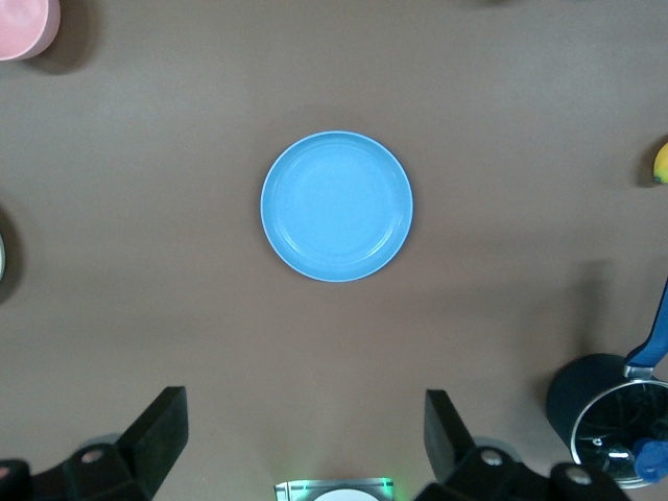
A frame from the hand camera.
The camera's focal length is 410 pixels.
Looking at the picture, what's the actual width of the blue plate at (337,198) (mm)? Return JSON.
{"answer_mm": 199}
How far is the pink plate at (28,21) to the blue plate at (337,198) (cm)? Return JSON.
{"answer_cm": 43.7}
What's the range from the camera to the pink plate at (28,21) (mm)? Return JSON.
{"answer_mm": 493}
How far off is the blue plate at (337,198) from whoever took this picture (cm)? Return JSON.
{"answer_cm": 54.1}
